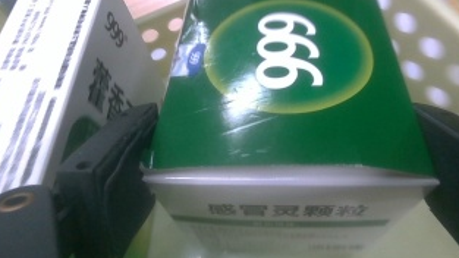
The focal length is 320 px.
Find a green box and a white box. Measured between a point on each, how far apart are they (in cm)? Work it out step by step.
Green box: at (288, 163), depth ≈ 7.2 cm
White box: at (68, 72), depth ≈ 9.2 cm
Difference across the image ≈ 6.5 cm
Depth difference = 9.2 - 7.2 = 2.0 cm
Total distance = sqrt(difference across the image^2 + depth difference^2) = sqrt(6.5^2 + 2.0^2) = 6.8 cm
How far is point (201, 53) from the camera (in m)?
0.09
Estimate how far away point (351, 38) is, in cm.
9.3
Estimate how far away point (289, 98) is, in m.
0.08
